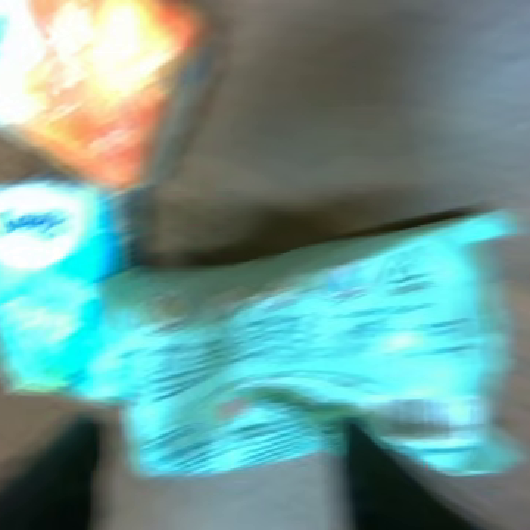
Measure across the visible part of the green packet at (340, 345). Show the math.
True size ~ 12.9 cm
Edge pixels: (100, 350), (507, 342)
Size in the image = sqrt((507 - 100)**2 + (350 - 342)**2) = 407 px
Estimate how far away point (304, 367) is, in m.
0.137
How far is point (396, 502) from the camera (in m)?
0.060
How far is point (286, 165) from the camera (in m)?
0.150
